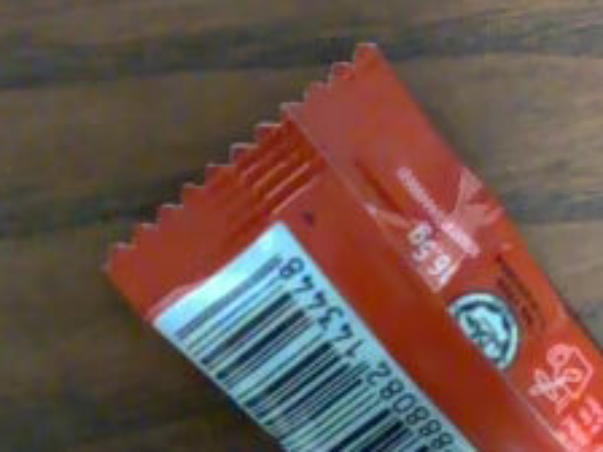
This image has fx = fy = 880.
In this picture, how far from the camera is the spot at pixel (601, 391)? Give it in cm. Approximately 9.0 cm.
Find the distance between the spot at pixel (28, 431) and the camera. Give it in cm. Approximately 8.8 cm.
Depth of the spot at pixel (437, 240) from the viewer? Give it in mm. Approximately 88 mm.
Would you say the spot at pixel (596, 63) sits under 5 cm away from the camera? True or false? False.
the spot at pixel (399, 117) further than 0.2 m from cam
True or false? False.
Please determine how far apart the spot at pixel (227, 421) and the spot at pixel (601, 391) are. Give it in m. Approximately 0.040 m.
